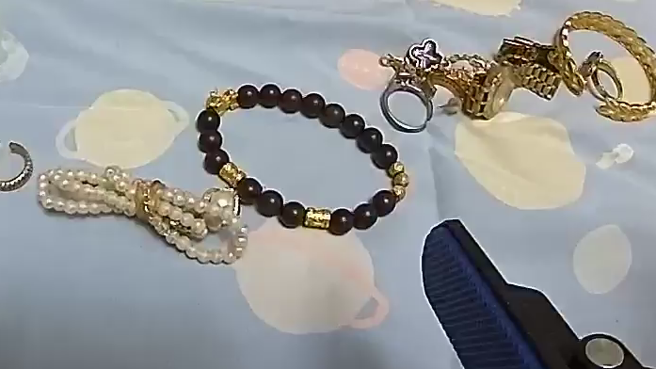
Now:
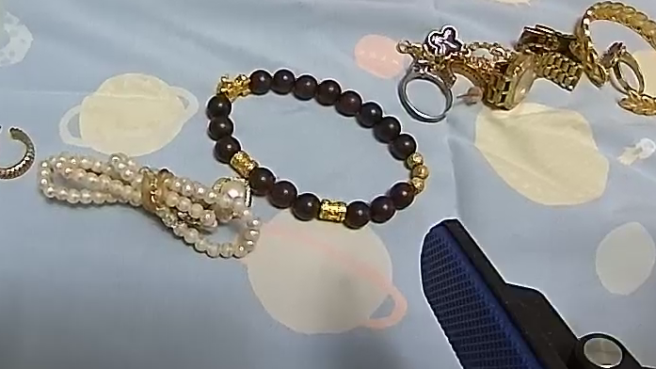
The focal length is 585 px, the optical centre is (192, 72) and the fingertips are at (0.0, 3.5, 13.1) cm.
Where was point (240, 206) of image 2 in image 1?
[229, 214]
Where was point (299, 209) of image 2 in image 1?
[285, 217]
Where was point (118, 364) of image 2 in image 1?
[115, 363]
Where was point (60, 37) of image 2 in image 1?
[56, 53]
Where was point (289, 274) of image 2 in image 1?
[277, 278]
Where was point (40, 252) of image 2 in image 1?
[39, 260]
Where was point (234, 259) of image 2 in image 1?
[224, 265]
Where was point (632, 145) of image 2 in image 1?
[610, 150]
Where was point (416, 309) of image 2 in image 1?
[397, 310]
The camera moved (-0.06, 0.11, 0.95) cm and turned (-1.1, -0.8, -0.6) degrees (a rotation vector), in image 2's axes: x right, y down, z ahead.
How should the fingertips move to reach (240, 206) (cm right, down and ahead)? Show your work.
In image 1: (229, 214)
Lens distortion: small
With the camera's turn undone = (229, 214) rotated by (1.1, 0.8, 0.6) degrees = (236, 203)
Parallax in x = 236 - 240 = -4 px, too small to triangulate
Depth by eye ≈ 16.1 cm
Right of the camera = (x - centre x) × depth / focal length = (240 - 192) × 16.1 / 585 = 1.3 cm
Down from the camera = (y - centre y) × depth / focal length = (206 - 72) × 16.1 / 585 = 3.7 cm
Offset = (right, down, depth) - fingertips = (1.3, 3.7, 16.1) - (0.0, 3.5, 13.1) = (1.3, 0.2, 3.0) cm
Is that point where the fingertips would close? no
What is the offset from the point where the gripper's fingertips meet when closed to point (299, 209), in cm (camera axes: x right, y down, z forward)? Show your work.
In image 1: (285, 217)
Lens distortion: small
With the camera's turn undone = (285, 217) rotated by (1.1, 0.8, 0.6) degrees = (291, 206)
Parallax in x = 291 - 299 = -8 px, too small to triangulate
Depth by eye ≈ 16.8 cm
Right of the camera ≈ 3.2 cm
Down from the camera ≈ 4.1 cm
Offset = (right, down, depth) - fingertips = (3.2, 4.1, 16.8) - (0.0, 3.5, 13.1) = (3.2, 0.6, 3.7) cm
Is that point where the fingertips would close? no
